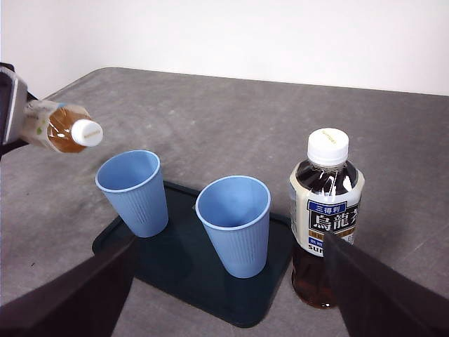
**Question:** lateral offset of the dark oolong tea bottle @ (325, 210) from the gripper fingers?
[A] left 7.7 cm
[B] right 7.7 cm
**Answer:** B

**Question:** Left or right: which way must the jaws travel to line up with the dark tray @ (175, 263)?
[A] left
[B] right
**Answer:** A

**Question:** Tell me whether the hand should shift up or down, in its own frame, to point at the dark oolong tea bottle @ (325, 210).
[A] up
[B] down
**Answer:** B

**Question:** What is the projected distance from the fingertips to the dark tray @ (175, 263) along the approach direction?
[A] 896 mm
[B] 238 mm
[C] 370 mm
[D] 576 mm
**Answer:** B

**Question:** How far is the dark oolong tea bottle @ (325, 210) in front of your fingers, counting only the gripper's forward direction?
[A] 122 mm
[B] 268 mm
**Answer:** A

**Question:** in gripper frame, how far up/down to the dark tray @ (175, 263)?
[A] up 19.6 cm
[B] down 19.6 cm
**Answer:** B

